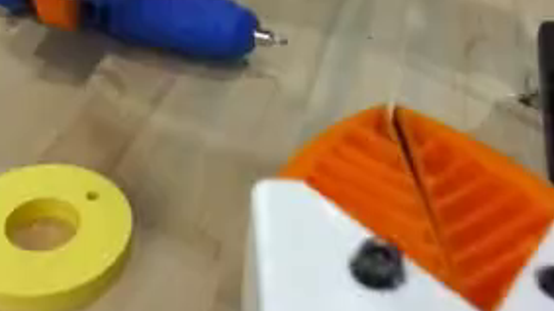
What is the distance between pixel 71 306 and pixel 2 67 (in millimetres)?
215

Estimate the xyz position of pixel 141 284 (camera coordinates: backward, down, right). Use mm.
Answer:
(-353, 63, -67)

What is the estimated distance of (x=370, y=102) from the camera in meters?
0.49

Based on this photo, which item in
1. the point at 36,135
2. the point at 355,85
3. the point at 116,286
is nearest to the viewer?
the point at 116,286

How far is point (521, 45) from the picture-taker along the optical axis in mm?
569

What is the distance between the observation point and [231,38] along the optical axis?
0.48 m

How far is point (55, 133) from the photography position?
42.9cm

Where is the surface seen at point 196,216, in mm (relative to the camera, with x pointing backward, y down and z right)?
(-391, 33, -44)

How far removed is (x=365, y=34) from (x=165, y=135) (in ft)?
0.67

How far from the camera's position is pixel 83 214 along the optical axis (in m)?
0.36

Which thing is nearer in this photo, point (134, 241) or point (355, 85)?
point (134, 241)

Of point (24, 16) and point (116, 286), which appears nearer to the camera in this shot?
point (116, 286)

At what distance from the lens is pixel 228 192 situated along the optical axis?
408mm

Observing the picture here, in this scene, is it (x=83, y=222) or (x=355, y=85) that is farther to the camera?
(x=355, y=85)

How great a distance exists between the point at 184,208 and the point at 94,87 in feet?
0.42

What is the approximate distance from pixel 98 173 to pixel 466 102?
10.08 inches

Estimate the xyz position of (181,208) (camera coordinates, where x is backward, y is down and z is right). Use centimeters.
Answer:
(-39.4, 2.9, -5.3)

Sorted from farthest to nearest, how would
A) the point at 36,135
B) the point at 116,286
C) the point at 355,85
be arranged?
the point at 355,85 → the point at 36,135 → the point at 116,286

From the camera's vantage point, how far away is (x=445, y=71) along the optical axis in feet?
1.74

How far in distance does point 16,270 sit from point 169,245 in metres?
0.08

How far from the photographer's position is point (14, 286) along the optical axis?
324 mm

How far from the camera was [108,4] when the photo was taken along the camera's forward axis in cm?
49.0
